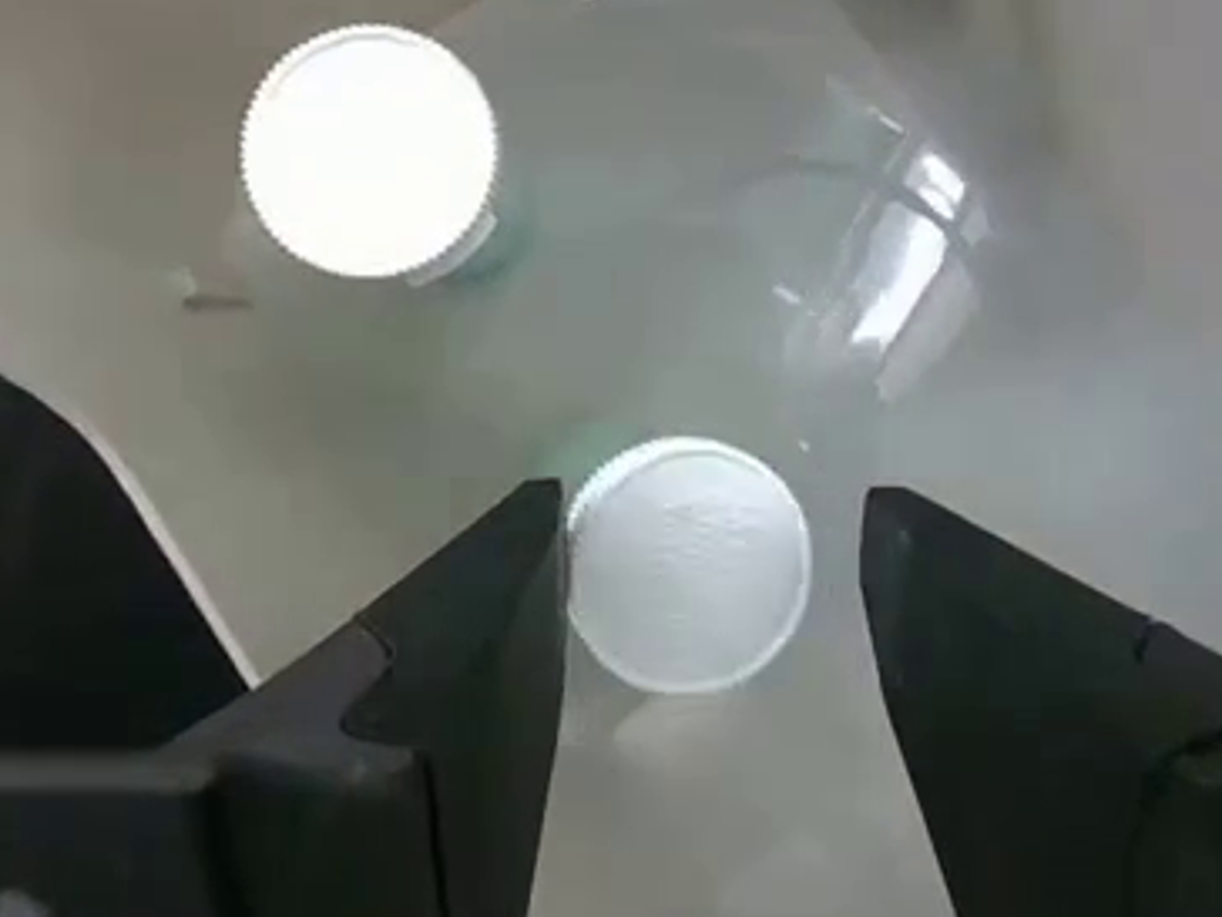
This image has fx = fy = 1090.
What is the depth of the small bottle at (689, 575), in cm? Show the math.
Physical size ≈ 2.3 cm
Edges: (689, 438), (689, 693)
Size in pixels = 693 - 438 = 255 px
Distance = focal length · physical size / size in pixels = 1090 · 2.3 / 255 = 9.8 cm
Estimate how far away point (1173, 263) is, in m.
0.17
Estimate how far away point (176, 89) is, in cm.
13.9
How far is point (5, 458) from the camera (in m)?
0.18
